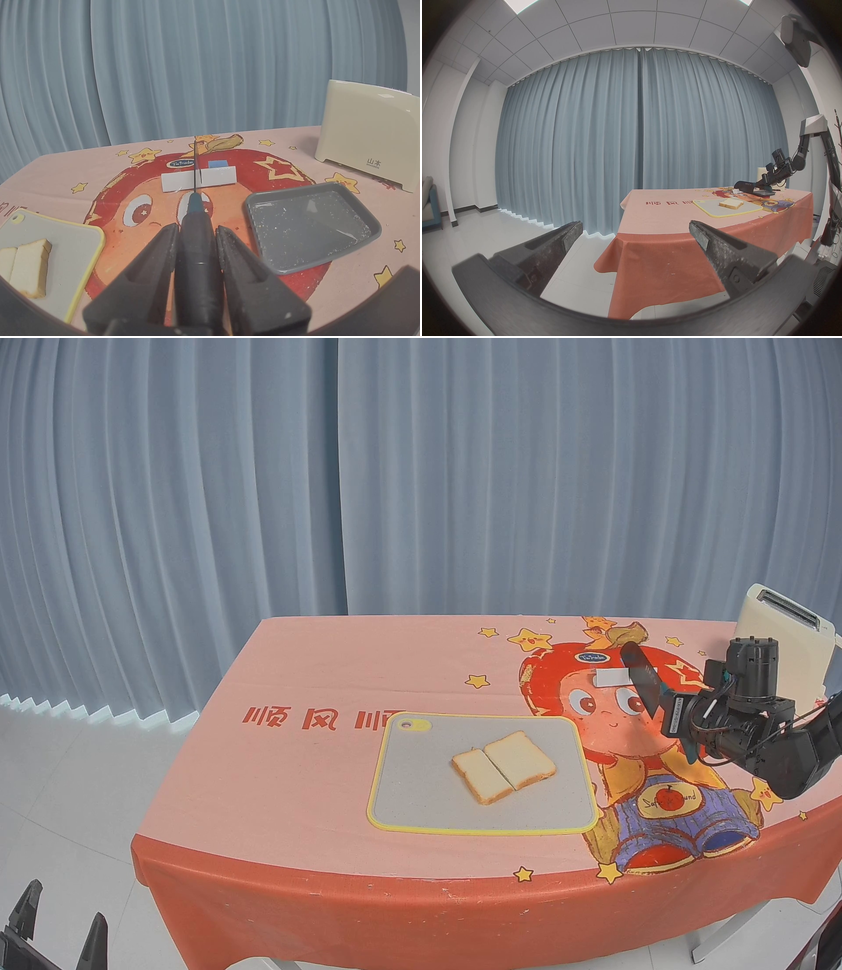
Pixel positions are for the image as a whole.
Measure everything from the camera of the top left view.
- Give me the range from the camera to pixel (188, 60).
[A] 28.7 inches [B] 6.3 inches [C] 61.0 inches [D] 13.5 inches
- A
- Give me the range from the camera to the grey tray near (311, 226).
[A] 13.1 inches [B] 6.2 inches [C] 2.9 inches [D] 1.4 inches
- B
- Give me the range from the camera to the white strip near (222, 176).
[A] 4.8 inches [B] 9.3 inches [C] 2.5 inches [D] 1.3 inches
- B
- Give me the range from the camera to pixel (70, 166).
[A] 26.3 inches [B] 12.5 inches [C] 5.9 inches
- B
